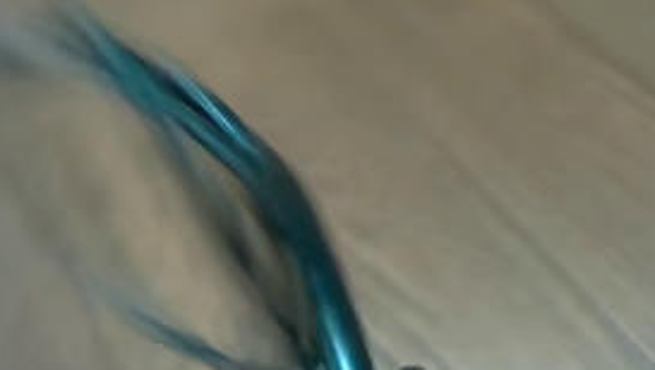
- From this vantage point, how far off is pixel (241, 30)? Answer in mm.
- 712 mm
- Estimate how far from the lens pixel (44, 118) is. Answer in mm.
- 685 mm
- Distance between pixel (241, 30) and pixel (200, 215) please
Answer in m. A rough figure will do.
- 0.20 m
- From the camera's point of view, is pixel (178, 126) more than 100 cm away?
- No
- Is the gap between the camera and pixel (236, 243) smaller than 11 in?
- No
